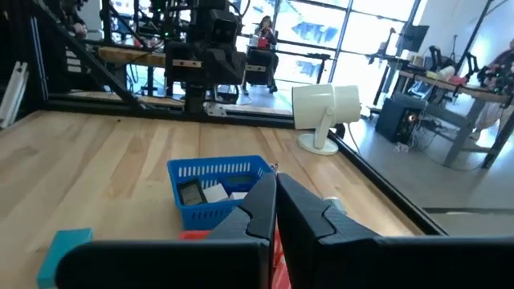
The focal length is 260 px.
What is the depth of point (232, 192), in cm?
39.6
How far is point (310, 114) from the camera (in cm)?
60.1
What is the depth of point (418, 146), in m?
3.35
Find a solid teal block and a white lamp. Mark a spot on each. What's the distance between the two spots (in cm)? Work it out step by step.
Solid teal block: pixel (68, 238), depth ≈ 28.6 cm
White lamp: pixel (325, 103), depth ≈ 58.8 cm
Offset across the image ≈ 41.3 cm
Depth offset = 58.8 - 28.6 = 30.2 cm
Total distance = √(offset across the image² + depth offset²) = √(41.3² + 30.2²) = 51.2 cm
